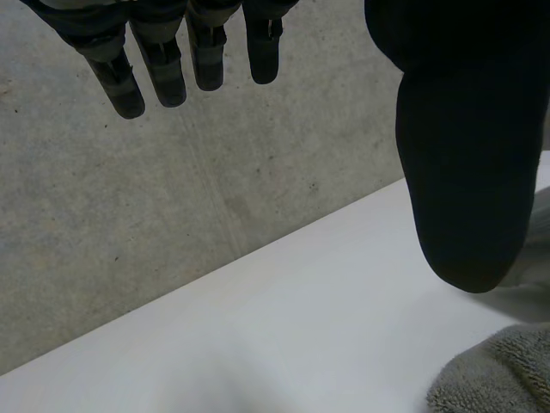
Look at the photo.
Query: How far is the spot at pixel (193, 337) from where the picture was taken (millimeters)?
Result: about 477 millimeters
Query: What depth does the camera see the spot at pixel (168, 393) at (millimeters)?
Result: about 387 millimeters
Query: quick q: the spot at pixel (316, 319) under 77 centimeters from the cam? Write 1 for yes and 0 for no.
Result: 1
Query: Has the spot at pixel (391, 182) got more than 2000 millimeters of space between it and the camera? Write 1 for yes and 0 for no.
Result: 0
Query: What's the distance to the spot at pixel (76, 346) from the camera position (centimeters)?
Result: about 55.4 centimeters
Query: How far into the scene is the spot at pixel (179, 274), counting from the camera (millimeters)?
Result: about 647 millimeters
